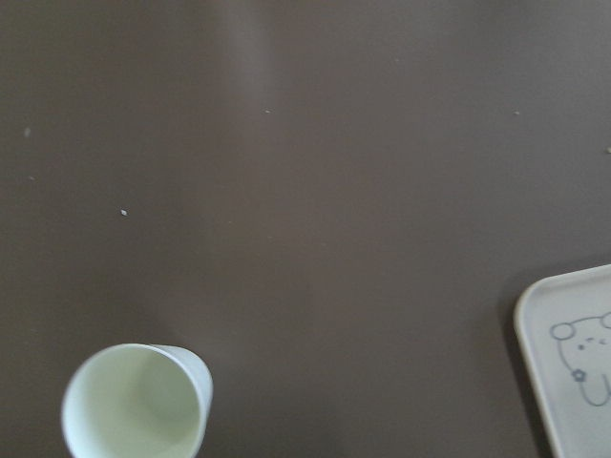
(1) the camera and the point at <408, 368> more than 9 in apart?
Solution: Yes.
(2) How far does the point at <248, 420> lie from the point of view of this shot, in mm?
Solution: The point at <248, 420> sits about 314 mm away.
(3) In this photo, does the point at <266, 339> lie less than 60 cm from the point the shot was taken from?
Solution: Yes.
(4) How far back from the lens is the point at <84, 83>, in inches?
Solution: About 13.7 in from the camera.
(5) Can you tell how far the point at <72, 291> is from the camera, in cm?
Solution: About 32.2 cm from the camera.
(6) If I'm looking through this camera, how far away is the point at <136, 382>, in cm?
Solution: The point at <136, 382> sits about 30.9 cm away.
